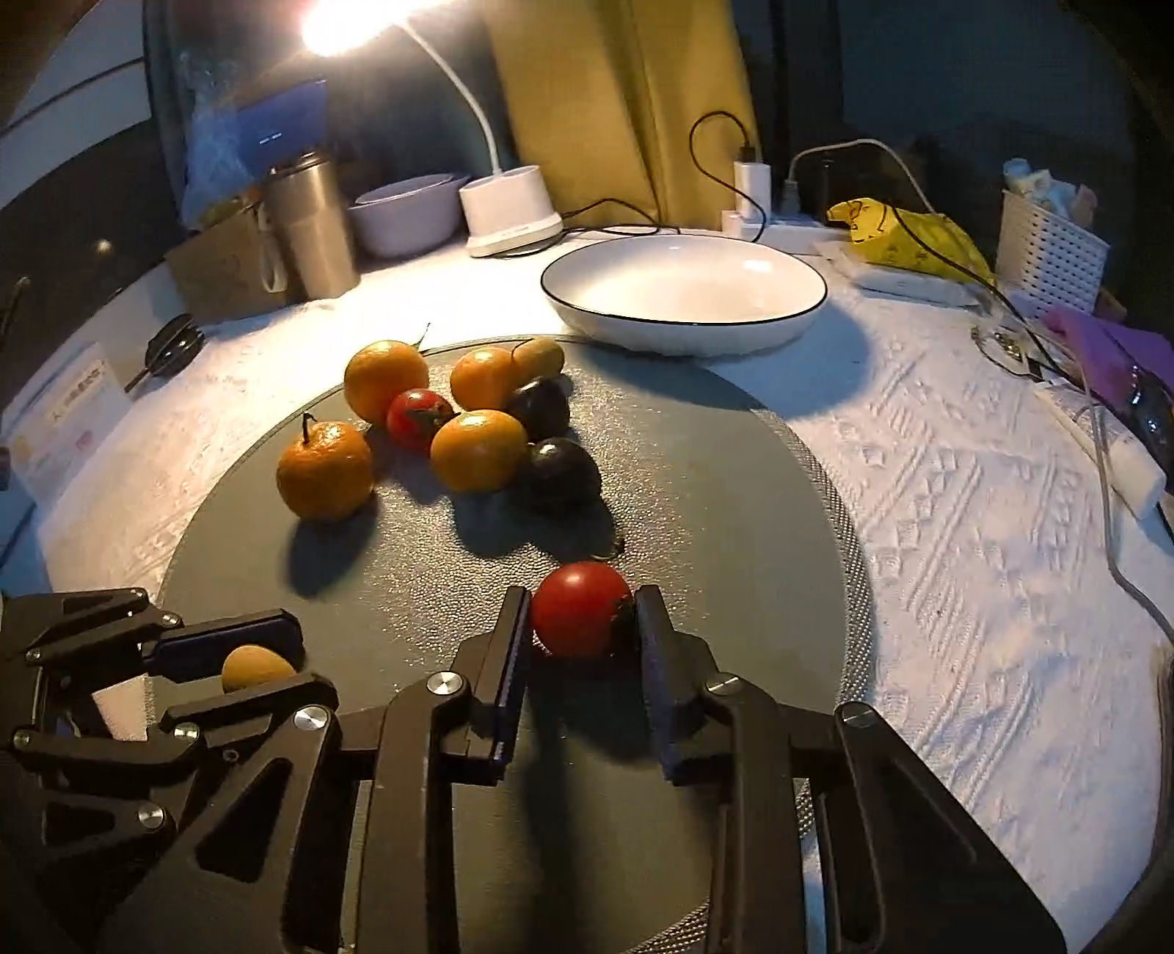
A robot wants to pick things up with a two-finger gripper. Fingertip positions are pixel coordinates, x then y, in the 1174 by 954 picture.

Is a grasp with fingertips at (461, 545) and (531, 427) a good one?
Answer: No

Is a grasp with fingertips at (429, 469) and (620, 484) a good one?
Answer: Yes

